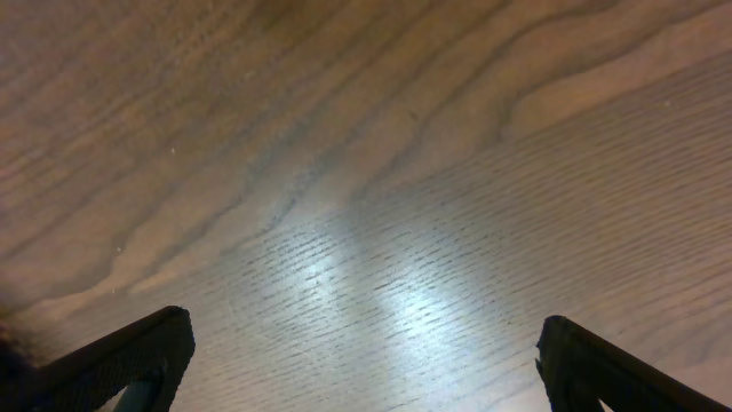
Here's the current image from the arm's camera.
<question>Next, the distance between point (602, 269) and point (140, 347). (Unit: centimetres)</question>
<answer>Around 21.6 centimetres.</answer>
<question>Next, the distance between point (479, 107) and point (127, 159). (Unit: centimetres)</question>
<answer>Around 17.3 centimetres.</answer>
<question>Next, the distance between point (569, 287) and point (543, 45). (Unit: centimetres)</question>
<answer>Around 13.0 centimetres.</answer>
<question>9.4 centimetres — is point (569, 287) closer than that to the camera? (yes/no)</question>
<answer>no</answer>
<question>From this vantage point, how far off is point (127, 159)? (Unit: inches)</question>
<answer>About 7.3 inches from the camera.</answer>
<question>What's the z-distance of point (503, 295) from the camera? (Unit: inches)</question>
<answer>Point (503, 295) sits about 8.2 inches away.</answer>
